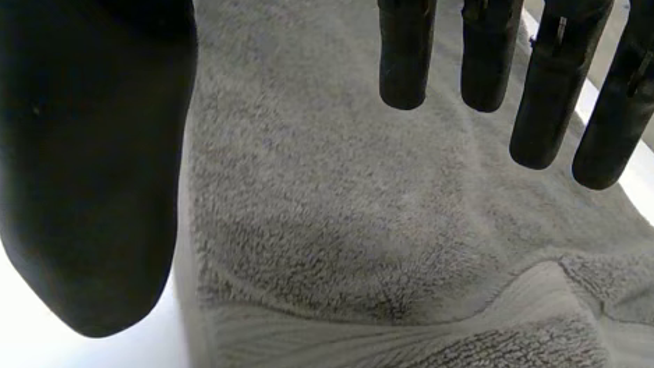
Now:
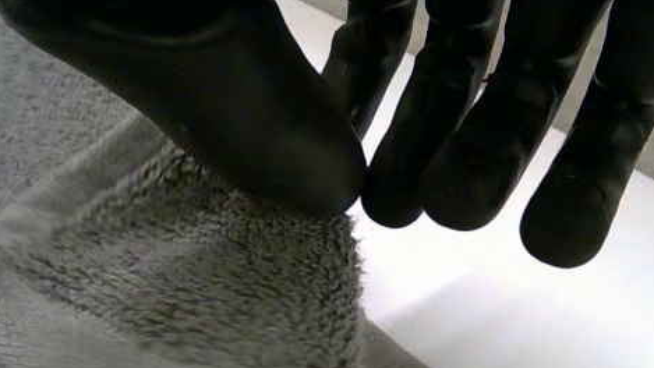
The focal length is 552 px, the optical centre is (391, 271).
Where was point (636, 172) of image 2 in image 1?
out of view
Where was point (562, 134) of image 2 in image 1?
out of view
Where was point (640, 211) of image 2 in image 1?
out of view
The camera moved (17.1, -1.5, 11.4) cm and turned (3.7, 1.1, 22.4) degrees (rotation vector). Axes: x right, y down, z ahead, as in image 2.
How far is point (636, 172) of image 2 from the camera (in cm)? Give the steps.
Match in image 1: out of view, so can't triangulate
Depth ≈ 54.8 cm
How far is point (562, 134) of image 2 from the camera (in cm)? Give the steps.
Match in image 1: out of view, so can't triangulate
Depth ≈ 59.1 cm
